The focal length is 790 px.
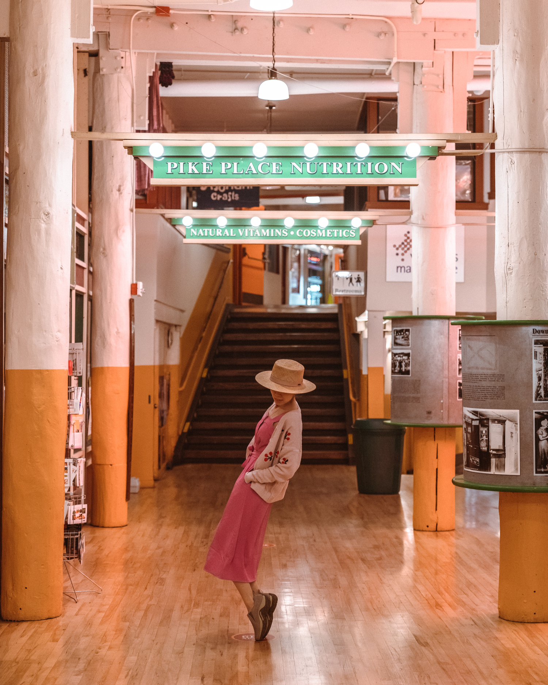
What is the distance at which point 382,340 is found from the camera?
38.2 feet

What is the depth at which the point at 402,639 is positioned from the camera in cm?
452

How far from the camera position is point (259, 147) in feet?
17.9

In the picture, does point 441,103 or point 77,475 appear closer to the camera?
point 77,475

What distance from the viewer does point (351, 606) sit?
203 inches

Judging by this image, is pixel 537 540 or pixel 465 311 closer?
pixel 537 540

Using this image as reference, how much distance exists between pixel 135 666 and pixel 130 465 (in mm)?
4172

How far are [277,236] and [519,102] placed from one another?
4.05m

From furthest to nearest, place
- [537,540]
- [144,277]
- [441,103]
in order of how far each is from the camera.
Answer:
[144,277] > [441,103] > [537,540]

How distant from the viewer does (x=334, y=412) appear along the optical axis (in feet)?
43.3

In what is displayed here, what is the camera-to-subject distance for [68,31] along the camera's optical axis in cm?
498

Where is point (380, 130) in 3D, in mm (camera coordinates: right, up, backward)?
(1615, 3230, -12086)

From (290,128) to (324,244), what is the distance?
5.23 meters

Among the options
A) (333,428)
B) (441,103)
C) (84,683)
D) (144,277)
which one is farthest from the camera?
(333,428)

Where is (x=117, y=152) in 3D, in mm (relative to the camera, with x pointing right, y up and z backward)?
(-1562, 1892, -7926)

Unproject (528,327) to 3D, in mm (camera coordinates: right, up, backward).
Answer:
(1511, 89, -4711)

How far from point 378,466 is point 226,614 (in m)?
4.98

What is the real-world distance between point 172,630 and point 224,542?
2.32 feet

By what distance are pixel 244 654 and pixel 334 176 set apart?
10.5ft

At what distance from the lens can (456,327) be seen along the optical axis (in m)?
7.38

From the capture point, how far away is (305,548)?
683 centimetres

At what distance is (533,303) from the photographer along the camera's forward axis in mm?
4824

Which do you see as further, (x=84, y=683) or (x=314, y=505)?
(x=314, y=505)
